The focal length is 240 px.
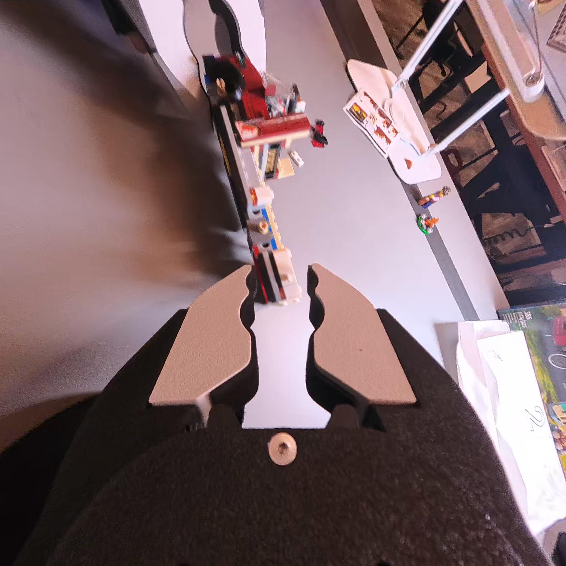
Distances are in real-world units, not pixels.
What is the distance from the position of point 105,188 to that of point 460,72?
2.153 metres

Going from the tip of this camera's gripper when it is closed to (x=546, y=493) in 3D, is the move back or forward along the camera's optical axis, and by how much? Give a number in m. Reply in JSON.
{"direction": "forward", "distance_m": 0.153}

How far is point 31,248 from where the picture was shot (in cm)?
14.2

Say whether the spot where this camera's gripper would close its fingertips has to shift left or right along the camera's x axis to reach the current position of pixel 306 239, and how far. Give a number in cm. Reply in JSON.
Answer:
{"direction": "right", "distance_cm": 2.5}

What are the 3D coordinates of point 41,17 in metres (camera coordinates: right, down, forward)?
(-0.179, -0.197, 0.176)

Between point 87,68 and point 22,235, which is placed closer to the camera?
point 22,235

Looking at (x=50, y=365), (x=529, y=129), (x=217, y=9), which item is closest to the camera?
(x=50, y=365)

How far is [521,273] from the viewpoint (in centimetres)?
163.1

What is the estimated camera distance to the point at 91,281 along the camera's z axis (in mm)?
152

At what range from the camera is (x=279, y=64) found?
302 mm

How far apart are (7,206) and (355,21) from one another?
2.023 ft

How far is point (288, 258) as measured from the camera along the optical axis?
149 mm

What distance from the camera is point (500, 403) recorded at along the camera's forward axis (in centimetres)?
30.1

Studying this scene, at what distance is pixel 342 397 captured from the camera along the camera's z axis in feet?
0.219

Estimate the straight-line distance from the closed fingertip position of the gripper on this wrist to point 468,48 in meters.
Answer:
2.363

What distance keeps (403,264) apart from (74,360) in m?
0.351

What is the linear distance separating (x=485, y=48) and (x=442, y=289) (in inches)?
60.25

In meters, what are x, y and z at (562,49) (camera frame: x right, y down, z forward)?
(0.287, -0.239, 0.244)

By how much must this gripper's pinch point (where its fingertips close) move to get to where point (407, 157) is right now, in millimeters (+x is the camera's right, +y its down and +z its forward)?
(214, -206, 261)

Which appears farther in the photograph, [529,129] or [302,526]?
[529,129]

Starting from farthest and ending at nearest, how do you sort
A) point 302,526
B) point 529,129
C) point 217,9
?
point 529,129 → point 217,9 → point 302,526

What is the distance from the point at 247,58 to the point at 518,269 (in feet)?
6.698

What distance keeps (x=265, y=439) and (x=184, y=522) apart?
0.018 metres

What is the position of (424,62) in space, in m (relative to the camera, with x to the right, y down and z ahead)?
(1.129, -1.764, 1.901)

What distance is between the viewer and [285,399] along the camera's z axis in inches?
7.73

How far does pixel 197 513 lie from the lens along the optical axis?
0.041 m

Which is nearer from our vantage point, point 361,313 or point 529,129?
point 361,313
